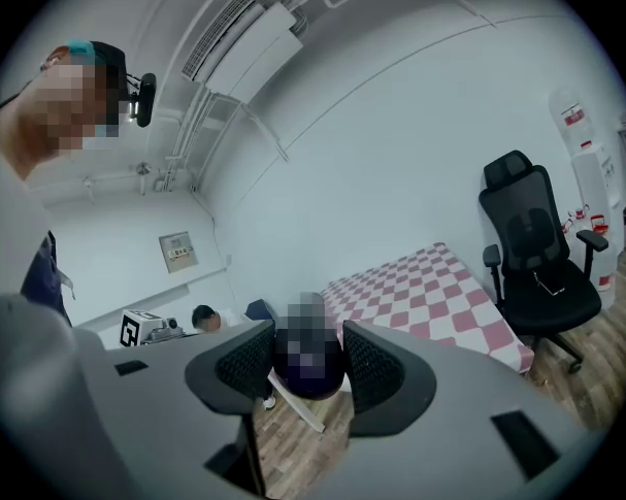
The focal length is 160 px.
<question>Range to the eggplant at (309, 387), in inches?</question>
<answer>3.0 in</answer>
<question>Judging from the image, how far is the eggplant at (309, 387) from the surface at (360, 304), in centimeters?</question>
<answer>76.7 cm</answer>
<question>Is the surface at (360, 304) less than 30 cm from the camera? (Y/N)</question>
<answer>N</answer>
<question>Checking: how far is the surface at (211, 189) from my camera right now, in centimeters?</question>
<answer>215.3 cm</answer>
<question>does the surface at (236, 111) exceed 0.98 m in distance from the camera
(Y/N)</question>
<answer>Y</answer>
